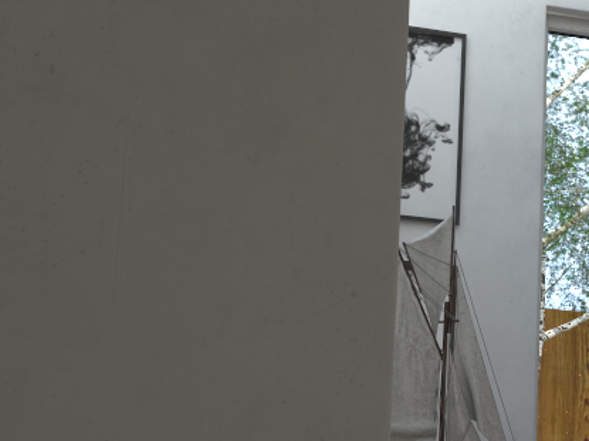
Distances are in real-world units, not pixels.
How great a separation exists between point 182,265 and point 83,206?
0.49 feet

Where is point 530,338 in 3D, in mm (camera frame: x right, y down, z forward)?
(688, 349, 3739)

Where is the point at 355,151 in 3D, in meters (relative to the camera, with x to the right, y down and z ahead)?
(0.08, -0.09, 1.70)

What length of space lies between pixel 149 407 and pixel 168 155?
0.33 m

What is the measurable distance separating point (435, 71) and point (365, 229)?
2116 millimetres

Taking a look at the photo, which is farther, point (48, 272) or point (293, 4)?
point (293, 4)

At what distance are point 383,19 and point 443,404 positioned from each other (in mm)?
1605

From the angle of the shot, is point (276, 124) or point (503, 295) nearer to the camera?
point (276, 124)

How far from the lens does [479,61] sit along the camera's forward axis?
3.79 meters

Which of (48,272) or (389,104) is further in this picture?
(389,104)

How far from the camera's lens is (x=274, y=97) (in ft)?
5.49

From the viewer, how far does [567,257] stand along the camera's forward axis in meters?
3.91

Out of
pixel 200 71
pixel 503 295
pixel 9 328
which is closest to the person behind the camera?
pixel 9 328

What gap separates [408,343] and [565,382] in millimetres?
928

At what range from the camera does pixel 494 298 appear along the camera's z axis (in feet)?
12.2

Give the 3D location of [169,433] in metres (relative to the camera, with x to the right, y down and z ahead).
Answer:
(-0.16, 0.27, 1.58)

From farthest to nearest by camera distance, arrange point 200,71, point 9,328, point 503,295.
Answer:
1. point 503,295
2. point 200,71
3. point 9,328

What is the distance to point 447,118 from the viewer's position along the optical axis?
3.73 meters

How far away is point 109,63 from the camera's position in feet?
5.28

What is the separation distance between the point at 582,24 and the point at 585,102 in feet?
0.81

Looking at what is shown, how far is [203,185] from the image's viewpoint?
1631 mm

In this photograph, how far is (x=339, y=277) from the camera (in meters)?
1.67

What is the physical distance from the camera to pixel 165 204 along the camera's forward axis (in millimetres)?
1612
